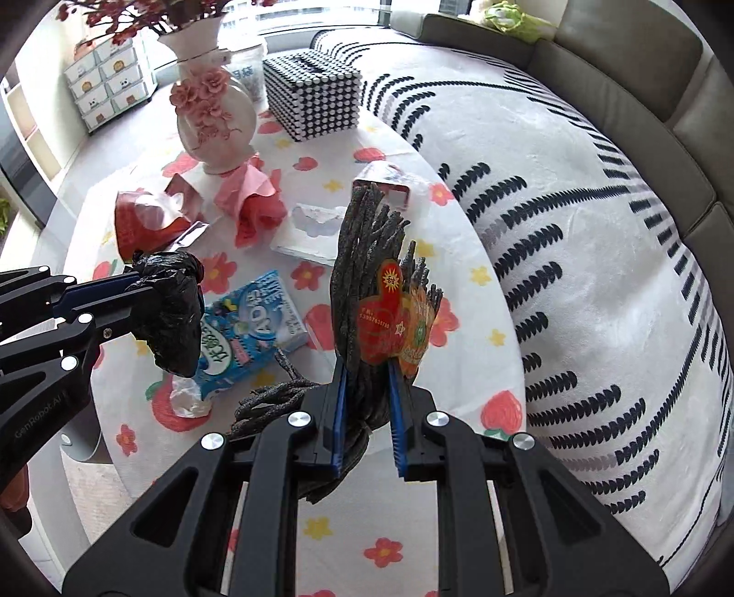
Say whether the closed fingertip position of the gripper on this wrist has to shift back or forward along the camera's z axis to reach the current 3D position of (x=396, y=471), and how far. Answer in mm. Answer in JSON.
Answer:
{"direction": "forward", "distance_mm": 85}

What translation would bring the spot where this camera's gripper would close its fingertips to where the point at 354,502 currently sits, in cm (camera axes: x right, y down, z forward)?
(-1.2, 14.4, 7.0)

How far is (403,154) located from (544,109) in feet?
1.615

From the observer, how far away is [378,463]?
21.7 centimetres

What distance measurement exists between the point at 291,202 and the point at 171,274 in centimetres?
23.6

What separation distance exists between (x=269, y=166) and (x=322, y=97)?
0.132 m

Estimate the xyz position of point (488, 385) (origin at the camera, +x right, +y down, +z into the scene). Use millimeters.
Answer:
(121, 90, 253)

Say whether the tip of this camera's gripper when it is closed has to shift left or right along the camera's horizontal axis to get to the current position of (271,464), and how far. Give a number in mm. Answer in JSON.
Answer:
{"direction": "left", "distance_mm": 25}

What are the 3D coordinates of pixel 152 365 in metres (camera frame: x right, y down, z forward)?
(-0.229, 0.075, 0.232)

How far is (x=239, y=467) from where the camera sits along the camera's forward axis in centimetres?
6.3

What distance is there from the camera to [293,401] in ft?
0.374

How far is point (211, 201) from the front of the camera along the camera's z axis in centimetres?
33.1

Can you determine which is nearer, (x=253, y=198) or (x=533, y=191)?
(x=253, y=198)

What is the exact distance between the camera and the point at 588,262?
309 mm

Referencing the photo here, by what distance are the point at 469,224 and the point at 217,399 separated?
0.353m

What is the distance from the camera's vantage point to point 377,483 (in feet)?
0.683

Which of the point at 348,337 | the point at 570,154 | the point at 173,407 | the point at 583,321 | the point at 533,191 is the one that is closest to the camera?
the point at 348,337

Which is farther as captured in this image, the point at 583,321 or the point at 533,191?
the point at 533,191

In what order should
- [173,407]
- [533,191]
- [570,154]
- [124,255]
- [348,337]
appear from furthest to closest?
[570,154] → [533,191] → [124,255] → [173,407] → [348,337]

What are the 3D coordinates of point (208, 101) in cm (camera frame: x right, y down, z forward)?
(-18.8, -23.1, 23.9)

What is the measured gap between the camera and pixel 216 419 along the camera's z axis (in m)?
0.219

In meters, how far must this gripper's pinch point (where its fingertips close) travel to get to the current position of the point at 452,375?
0.157

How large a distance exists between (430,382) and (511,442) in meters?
0.193

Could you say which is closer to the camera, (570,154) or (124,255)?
(124,255)

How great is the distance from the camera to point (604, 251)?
317 millimetres

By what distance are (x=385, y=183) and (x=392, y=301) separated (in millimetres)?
199

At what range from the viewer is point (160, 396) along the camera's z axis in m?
0.220
